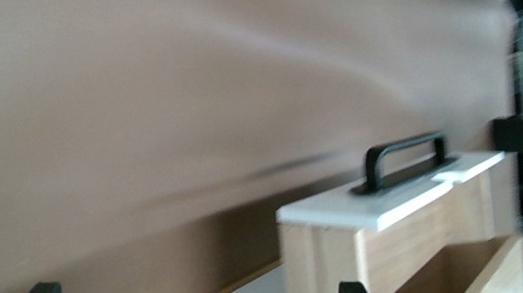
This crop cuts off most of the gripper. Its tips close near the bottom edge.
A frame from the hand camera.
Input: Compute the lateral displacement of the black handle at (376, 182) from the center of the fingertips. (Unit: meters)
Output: right by 0.116 m
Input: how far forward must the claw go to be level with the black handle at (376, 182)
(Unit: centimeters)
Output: 17.9 cm
